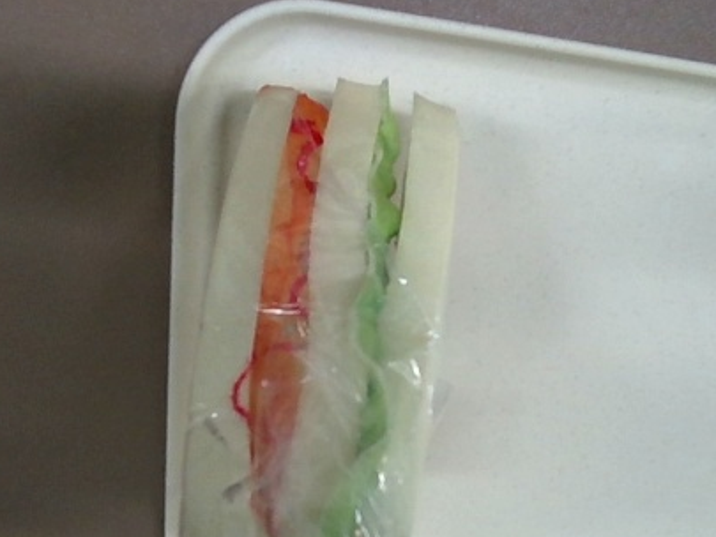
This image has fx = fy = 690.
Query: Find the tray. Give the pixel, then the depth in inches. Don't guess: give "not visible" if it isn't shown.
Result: <688, 320>, 8 inches
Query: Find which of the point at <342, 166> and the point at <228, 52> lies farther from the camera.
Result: the point at <228, 52>
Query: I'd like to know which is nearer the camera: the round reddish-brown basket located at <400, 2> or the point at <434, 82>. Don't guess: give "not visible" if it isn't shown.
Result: not visible
